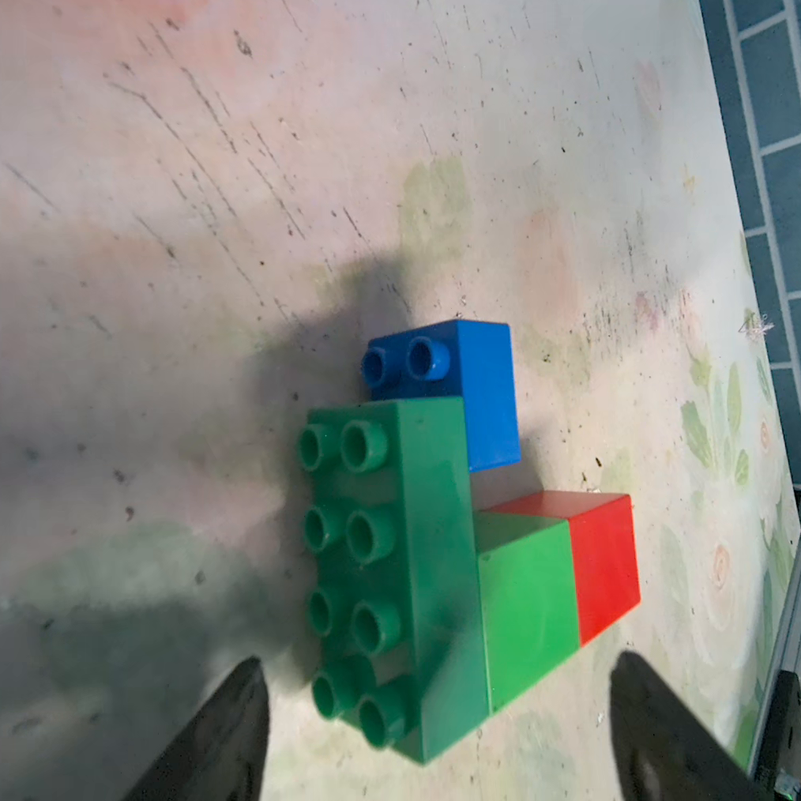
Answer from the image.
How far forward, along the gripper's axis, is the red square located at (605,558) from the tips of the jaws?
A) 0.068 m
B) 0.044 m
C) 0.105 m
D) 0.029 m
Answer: B
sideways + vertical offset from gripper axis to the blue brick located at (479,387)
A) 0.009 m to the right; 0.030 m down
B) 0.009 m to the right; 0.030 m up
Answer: B
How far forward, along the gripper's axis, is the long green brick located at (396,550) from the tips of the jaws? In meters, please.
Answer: 0.010 m.
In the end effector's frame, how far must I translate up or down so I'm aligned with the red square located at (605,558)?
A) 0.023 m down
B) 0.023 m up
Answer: A
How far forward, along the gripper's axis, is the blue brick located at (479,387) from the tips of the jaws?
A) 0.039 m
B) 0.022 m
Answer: A
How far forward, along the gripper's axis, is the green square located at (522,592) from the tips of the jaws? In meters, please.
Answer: 0.020 m.
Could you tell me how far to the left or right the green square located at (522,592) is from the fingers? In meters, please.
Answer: 0.018 m to the right.
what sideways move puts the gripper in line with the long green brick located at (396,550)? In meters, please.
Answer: 0.008 m to the left.
